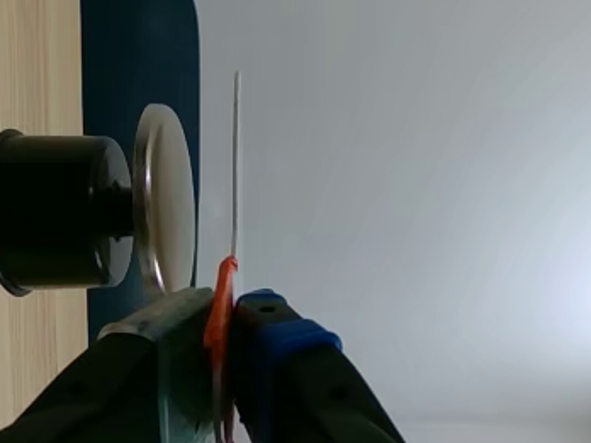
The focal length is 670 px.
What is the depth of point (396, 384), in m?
2.343
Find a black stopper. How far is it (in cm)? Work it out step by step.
Location: (55, 196)
Edge pixels: (56, 136), (56, 287)
Apparent size = 287 - 136 = 151 px
True size ≈ 3.5 cm
Distance = focal length · true size / apparent size = 670 · 3.5 / 151 = 15.5 cm
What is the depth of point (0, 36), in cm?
38.8
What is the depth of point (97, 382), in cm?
9.1
